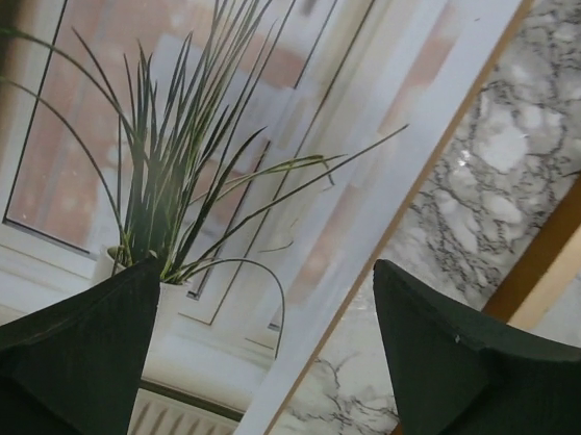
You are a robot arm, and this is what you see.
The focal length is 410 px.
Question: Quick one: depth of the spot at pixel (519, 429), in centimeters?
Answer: Roughly 6.2 centimeters

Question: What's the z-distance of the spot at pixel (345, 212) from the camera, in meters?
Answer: Roughly 0.199 meters

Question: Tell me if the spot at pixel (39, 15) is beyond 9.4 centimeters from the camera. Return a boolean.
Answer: True

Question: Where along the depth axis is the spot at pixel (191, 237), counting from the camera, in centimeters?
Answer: Roughly 19.8 centimeters

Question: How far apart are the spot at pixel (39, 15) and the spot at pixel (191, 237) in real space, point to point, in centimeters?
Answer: Roughly 11.3 centimeters

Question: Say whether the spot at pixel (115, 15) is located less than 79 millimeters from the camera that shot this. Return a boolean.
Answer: False

